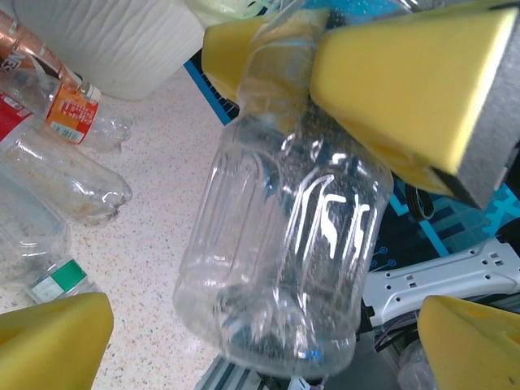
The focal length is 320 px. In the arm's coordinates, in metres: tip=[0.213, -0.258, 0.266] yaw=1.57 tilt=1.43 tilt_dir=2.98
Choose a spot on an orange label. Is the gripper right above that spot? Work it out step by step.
Orange label: at (71, 115)
Where the gripper would land: below the picture
Error right in the picture ≈ -0.093 m
Error up in the picture ≈ 0.266 m
Picture right, in the arm's axes = (cos(yaw), sin(yaw)) = (cos(1.57), sin(1.57)) = (0.001, 1.000)
Picture up, in the arm's axes = (-sin(yaw), cos(yaw)) = (-1.000, 0.001)
Move = error right × picture right + error up × picture up = -0.093 × (0.001, 1.000) + 0.266 × (-1.000, 0.001) = (-0.266, -0.093) m
Target = tip + move = (0.213, -0.258) + (-0.266, -0.093) = (-0.053, -0.351) m
Length of the move = √((-0.266)² + (-0.093)²) = 0.282 m
Lined up (within 0.02 m)? 0.282 ≥ 0.02, so no
